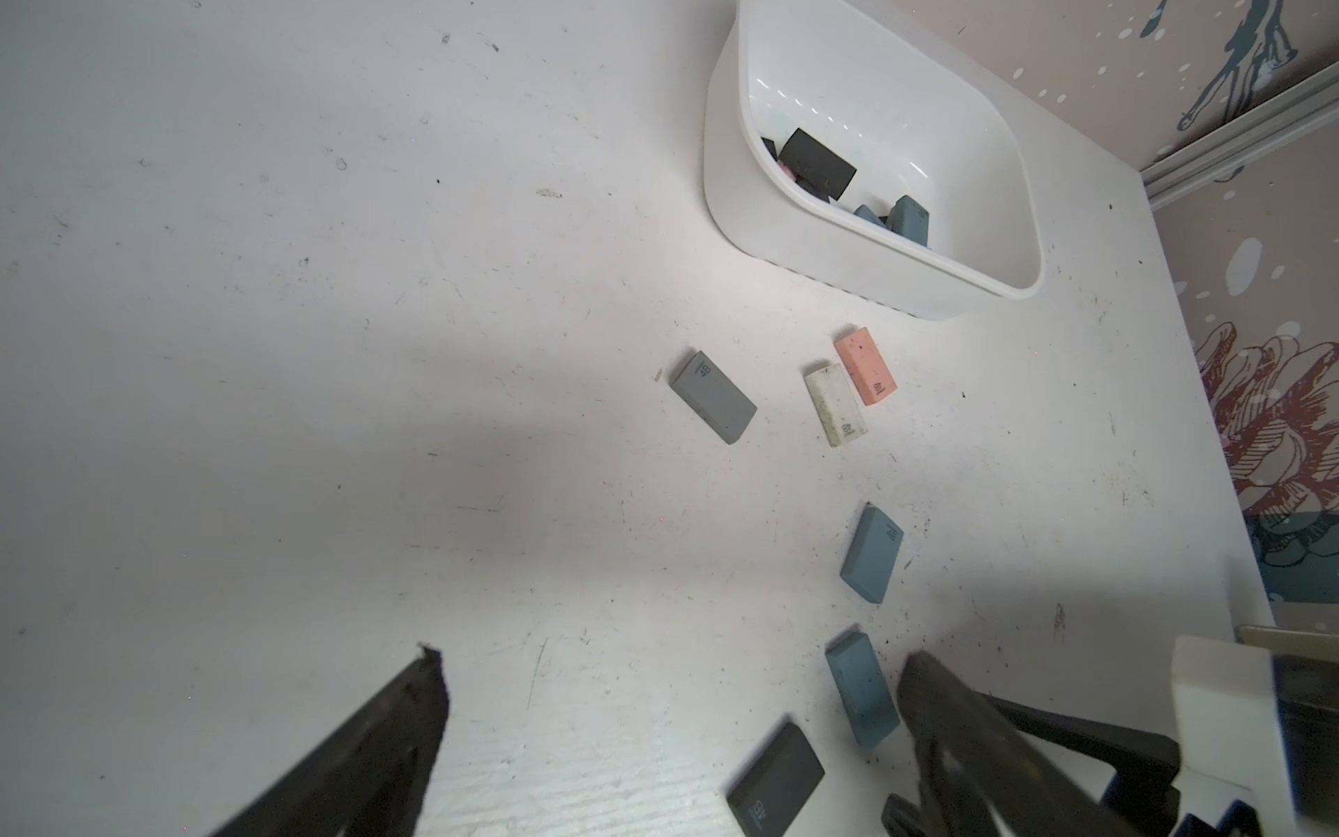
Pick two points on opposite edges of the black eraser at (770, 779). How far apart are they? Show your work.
Physical size ≈ 2.8 cm
Opposite edges: (752, 765), (803, 805)
Size in the image = √((803 − 752)² + (805 − 765)²) = 65 px
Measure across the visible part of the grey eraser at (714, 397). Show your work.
Physical size ≈ 4.5 cm
Opposite edges: (684, 367), (745, 428)
Size in the image = √((745 − 684)² + (428 − 367)²) = 86 px
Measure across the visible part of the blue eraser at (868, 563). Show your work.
Physical size ≈ 4.6 cm
Opposite edges: (859, 593), (885, 515)
Size in the image = √((885 − 859)² + (593 − 515)²) = 82 px
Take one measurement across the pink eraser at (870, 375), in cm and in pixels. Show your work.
Physical size ≈ 4.4 cm
Opposite edges: (850, 335), (882, 399)
Size in the image = √((882 − 850)² + (399 − 335)²) = 72 px
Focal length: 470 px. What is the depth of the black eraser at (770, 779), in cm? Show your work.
Distance = focal length × physical size ÷ size in the image = 470 × 2.8 ÷ 65 = 20.2 cm
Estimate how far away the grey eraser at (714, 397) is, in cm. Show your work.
Distance = focal length × physical size ÷ size in the image = 470 × 4.5 ÷ 86 = 24.6 cm
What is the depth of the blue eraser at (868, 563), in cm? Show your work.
Distance = focal length × physical size ÷ size in the image = 470 × 4.6 ÷ 82 = 26.4 cm
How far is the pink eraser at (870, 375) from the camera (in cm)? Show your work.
Distance = focal length × physical size ÷ size in the image = 470 × 4.4 ÷ 72 = 28.7 cm
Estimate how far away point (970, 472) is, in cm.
33.3
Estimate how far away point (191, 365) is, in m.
0.171
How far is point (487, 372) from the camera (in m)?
0.213
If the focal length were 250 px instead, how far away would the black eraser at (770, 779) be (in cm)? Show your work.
Distance = focal length × physical size ÷ size in the image = 250 × 2.8 ÷ 65 = 10.8 cm
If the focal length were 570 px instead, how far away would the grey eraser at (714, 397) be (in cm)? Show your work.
Distance = focal length × physical size ÷ size in the image = 570 × 4.5 ÷ 86 = 29.8 cm
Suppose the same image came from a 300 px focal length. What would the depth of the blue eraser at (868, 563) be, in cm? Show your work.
Distance = focal length × physical size ÷ size in the image = 300 × 4.6 ÷ 82 = 16.8 cm
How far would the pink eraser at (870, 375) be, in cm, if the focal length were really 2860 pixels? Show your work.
Distance = focal length × physical size ÷ size in the image = 2860 × 4.4 ÷ 72 = 174.8 cm
